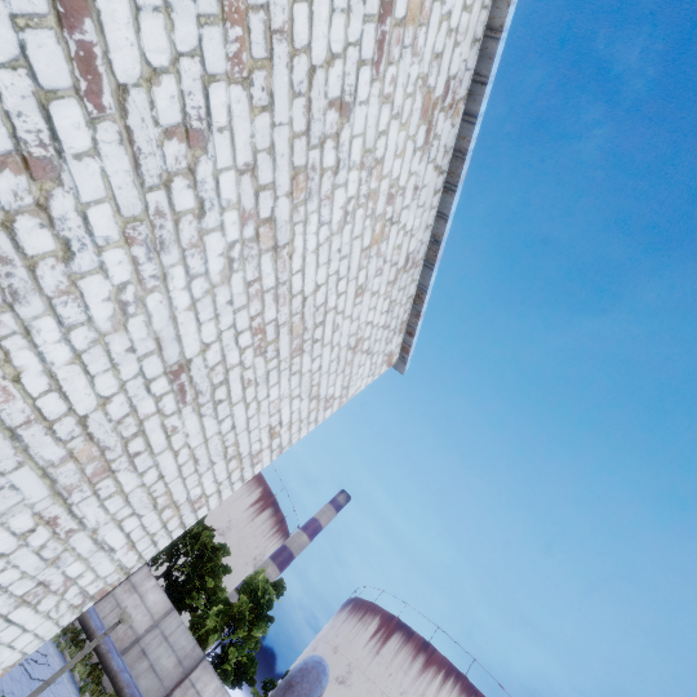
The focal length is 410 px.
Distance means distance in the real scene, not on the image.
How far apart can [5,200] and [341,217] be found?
12.8 feet

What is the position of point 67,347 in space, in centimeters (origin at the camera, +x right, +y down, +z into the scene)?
(-273, -2, 409)

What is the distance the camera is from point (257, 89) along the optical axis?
12.9 ft

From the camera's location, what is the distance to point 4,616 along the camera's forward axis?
5642 millimetres

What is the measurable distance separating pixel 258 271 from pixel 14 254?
2575 millimetres

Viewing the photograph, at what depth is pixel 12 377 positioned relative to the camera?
12.7ft

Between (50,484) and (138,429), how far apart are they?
104 centimetres

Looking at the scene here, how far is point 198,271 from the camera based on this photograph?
4692 millimetres

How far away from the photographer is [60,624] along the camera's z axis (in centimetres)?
666

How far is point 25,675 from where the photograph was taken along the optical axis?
12988 mm

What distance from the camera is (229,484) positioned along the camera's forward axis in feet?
26.8

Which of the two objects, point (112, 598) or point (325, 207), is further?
point (112, 598)

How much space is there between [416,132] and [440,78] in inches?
31.2

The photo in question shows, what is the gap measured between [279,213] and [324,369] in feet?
12.9

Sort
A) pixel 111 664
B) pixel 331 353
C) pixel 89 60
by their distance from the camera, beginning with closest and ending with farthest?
pixel 89 60 → pixel 331 353 → pixel 111 664

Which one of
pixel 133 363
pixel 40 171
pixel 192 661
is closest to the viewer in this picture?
pixel 40 171

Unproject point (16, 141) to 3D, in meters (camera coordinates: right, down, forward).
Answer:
(-2.34, -1.47, 2.89)

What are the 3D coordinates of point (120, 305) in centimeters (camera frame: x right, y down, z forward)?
(-231, -45, 423)

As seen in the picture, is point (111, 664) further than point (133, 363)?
Yes

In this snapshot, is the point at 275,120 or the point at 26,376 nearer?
the point at 26,376

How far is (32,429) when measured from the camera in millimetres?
4335

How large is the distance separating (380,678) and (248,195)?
89.9m

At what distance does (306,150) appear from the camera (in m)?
4.81
